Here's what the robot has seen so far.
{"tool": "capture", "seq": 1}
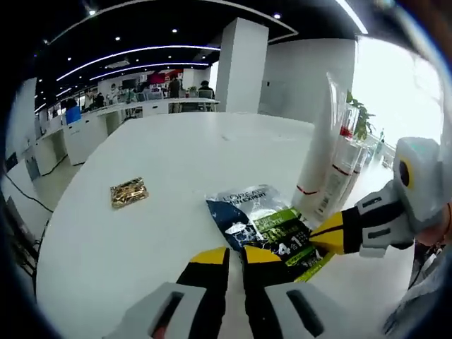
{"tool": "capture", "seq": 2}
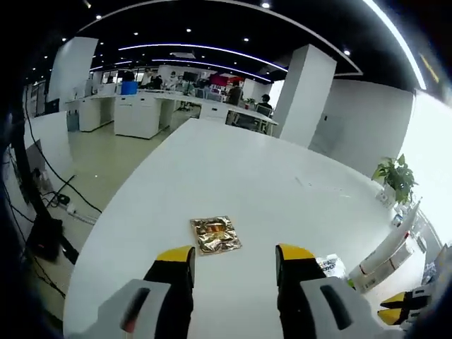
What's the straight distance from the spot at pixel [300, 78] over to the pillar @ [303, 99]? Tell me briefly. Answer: Best guess: 15.8 inches.
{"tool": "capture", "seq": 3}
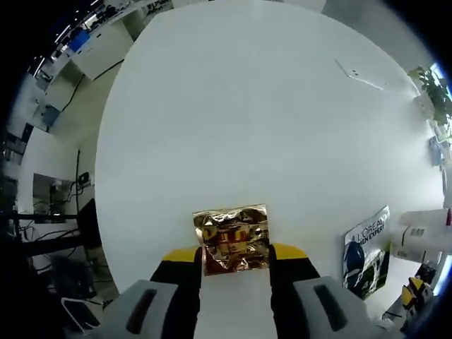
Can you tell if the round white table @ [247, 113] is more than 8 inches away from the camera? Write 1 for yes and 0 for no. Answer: 0
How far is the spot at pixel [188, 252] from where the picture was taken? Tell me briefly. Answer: Roughly 3.7 inches from the viewpoint.
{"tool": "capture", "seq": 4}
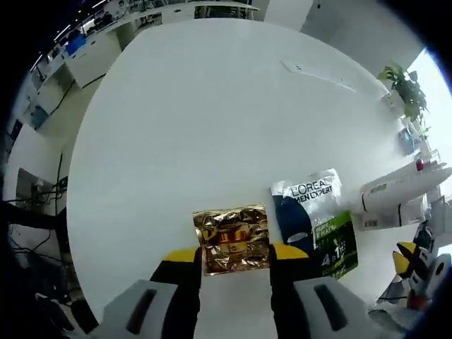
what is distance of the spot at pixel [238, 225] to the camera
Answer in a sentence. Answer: The camera is 4.6 inches from the spot at pixel [238, 225].
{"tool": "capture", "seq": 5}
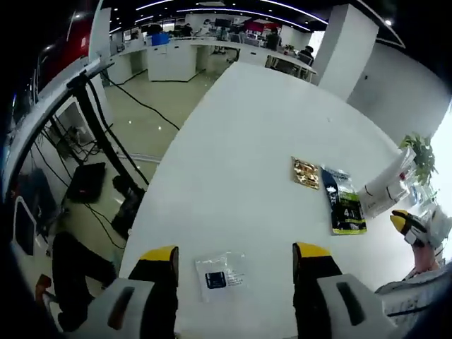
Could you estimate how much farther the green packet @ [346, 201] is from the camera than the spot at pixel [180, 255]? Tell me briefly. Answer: By about 3.2 inches.
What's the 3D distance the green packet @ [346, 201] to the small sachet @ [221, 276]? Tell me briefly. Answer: Estimated: 10.7 inches.
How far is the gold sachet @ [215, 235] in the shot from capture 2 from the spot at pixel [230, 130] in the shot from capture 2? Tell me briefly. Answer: About 26.0 inches.
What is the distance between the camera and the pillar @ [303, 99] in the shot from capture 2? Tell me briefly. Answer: Depth: 84.9 inches.
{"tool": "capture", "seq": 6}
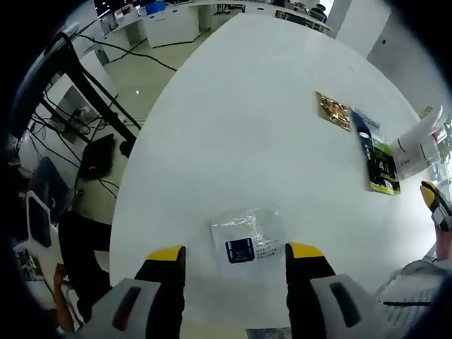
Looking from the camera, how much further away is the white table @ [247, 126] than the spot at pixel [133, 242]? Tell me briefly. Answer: Something like 1.6 inches.
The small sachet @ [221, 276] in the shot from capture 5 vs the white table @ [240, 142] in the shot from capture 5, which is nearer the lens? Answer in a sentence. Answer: The small sachet sits closer.
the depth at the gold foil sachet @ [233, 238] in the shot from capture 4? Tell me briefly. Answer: Depth: 4.5 inches.
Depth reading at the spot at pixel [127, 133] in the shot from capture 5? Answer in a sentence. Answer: That's 49.9 inches.
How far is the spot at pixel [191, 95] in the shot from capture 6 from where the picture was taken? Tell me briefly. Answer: Around 6.6 inches.
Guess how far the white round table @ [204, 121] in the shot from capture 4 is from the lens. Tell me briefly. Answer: Around 7.0 inches.
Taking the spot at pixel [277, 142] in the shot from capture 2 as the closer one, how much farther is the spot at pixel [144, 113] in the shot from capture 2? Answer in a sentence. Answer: My estimate is 43.9 inches.
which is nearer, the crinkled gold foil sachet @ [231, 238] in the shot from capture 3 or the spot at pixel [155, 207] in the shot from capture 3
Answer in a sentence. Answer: It looks like the crinkled gold foil sachet @ [231, 238] in the shot from capture 3 is nearer.
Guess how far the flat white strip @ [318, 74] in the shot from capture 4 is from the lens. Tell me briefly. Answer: About 10.8 inches.
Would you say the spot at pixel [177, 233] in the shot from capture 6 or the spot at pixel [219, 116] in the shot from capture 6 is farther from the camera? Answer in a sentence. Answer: My answer is the spot at pixel [219, 116] in the shot from capture 6.
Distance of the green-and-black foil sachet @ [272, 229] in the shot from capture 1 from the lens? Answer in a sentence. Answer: It's 6.5 inches away.
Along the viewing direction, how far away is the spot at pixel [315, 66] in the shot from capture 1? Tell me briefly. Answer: Maybe 72.5 inches.
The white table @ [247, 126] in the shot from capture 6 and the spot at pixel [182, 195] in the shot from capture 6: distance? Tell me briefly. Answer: 3.9 inches
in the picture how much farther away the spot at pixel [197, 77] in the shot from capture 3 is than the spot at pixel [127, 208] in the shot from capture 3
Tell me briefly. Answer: 1.0 inches.
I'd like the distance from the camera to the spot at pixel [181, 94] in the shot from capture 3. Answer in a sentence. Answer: That's 6.2 inches.
